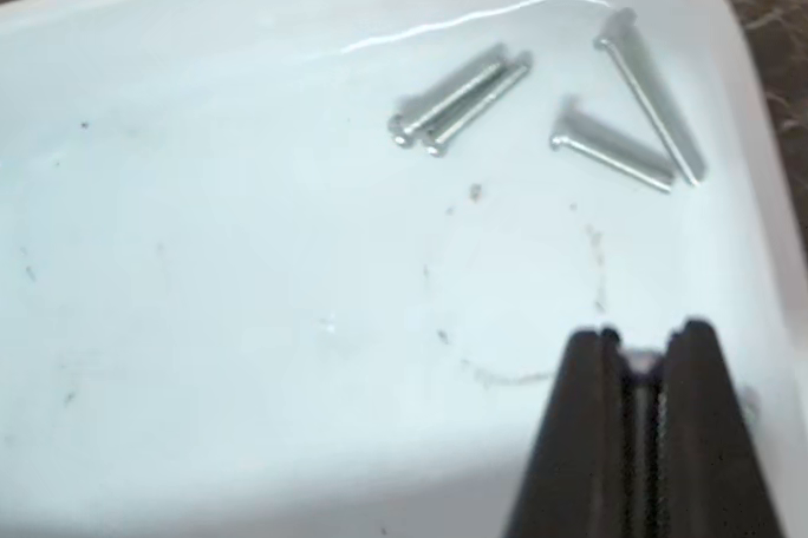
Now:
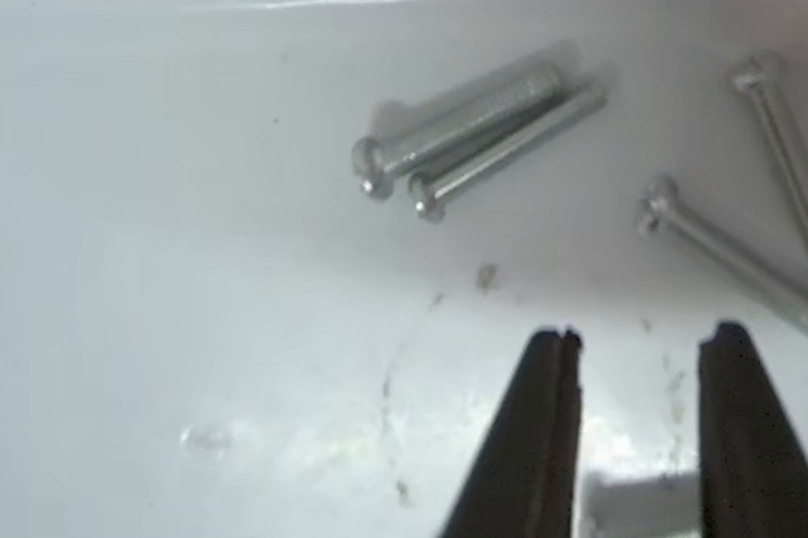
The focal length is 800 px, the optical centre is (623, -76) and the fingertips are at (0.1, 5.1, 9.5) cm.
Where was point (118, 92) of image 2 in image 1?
[262, 118]
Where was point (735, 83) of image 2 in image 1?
[599, 44]
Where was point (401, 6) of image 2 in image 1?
[408, 38]
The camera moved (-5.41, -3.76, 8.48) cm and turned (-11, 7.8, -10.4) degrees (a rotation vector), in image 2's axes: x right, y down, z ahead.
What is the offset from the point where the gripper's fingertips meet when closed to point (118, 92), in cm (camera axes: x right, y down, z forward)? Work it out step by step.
Match in image 1: (262, 118)
Lens distortion: small
Corrected for the turn = (262, 118) rotated by (11, -7.8, 10.4) degrees = (114, -112)
Parallax in y = -112 - 92 = -204 px
Pixels from centre = -112 - (-76) = -36 px
Depth = (focal length * move down - pixels from centre * move ahead) / parallax = (800 * (-3.76) - (-36) * 8.48) / (-204) = (-3008 - (-305.28)) / (-204) = -2702.72 / (-204) = 13.2 cm
Right of the camera: about -8.4 cm
Down from the camera: about 2.6 cm
From the fingertips = (right, down, depth) - fingertips = (-8.4, 2.6, 13.2) - (0.1, 5.1, 9.5) = (-8.5, -2.5, 3.7) cm
Is that point where the fingertips would close? no
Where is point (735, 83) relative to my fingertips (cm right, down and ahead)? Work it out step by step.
Match in image 1: (599, 44)
Lens distortion: small
Corrected for the turn = (599, 44) rotated by (11, -7.8, 10.4) degrees = (482, -126)
Parallax in x = 482 - 735 = -253 px
Pixels from centre = 482 - 623 = -141 px
Depth = (focal length * move right - pixels from centre * move ahead) / parallax = (800 * (-5.41) - (-141) * 8.48) / (-253) = (-4328 - (-1195.68)) / (-253) = -3132.32 / (-253) = 12.4 cm
Right of the camera: about 1.7 cm
Down from the camera: about 2.3 cm
From the fingertips = (right, down, depth) - fingertips = (1.7, 2.3, 12.4) - (0.1, 5.1, 9.5) = (1.6, -2.8, 2.9) cm
Is that point where the fingertips would close? no
